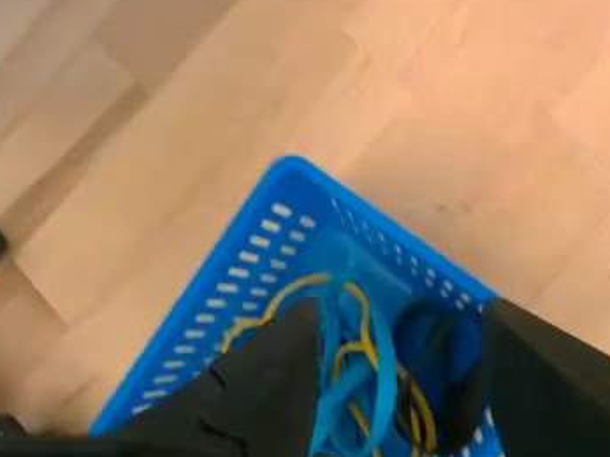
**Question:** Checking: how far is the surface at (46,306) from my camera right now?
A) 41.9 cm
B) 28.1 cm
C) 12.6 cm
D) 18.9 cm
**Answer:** B)

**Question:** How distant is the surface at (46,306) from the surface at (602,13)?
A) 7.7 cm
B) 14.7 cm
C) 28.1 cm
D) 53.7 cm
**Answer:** C)

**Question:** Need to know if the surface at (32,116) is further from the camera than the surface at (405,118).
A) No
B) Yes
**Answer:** B)

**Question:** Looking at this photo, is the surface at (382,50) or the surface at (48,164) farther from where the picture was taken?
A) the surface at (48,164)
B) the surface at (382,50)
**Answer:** A)

